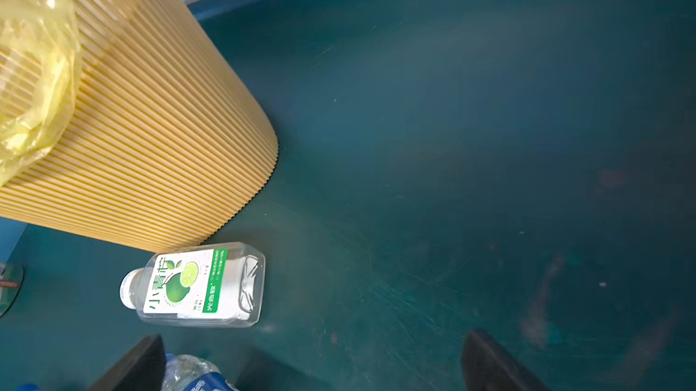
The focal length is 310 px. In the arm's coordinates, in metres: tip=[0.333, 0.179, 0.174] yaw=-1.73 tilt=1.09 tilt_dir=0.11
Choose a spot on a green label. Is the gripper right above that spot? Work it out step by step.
Green label: at (218, 260)
Going straight down, the gripper lands at: (405, 365)
Error right in the picture ≈ -0.146 m
Error up in the picture ≈ 0.081 m
Picture right, in the arm's axes = (cos(yaw), sin(yaw)) = (cos(-1.73), sin(-1.73)) = (-0.159, -0.987)
Picture up, in the arm's axes = (-sin(yaw), cos(yaw)) = (0.987, -0.159)
Move = error right · picture right + error up · picture up = -0.146 · (-0.159, -0.987) + 0.081 · (0.987, -0.159) = (0.103, 0.131) m
New position = tip + move = (0.333, 0.179) + (0.103, 0.131) = (0.436, 0.310) m
Distance to move = √(0.103² + 0.131²) = 0.167 m
Lined up (within 0.02 m)? 0.167 ≥ 0.02, so no
